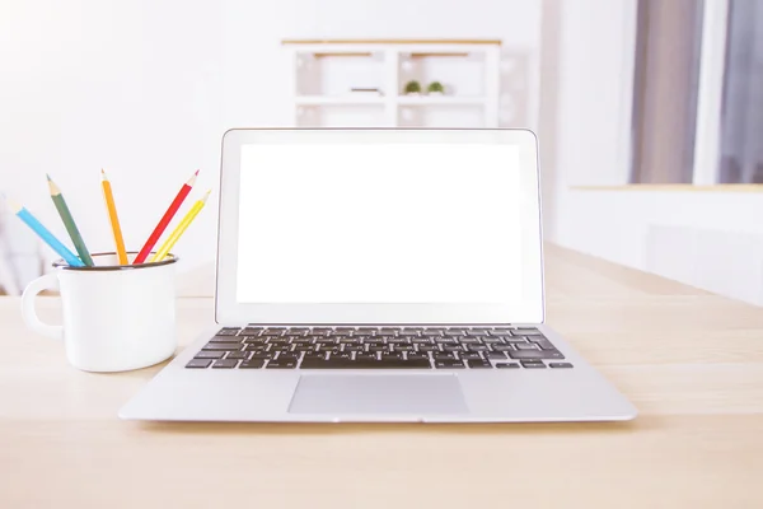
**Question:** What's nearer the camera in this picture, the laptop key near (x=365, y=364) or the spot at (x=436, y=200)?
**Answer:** the laptop key near (x=365, y=364)

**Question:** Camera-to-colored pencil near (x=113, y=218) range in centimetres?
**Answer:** 69.9 cm

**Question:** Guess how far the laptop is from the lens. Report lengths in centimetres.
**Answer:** 76.8 cm

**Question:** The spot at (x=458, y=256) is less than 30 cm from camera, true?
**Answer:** no

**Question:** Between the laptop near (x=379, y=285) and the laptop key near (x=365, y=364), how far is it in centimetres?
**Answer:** 14.3 cm

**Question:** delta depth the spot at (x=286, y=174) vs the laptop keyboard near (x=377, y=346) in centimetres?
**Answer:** 10.2 cm

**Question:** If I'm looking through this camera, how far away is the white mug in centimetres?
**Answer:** 64.3 cm

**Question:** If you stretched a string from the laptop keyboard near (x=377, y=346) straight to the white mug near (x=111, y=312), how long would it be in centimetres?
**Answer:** 20.0 cm

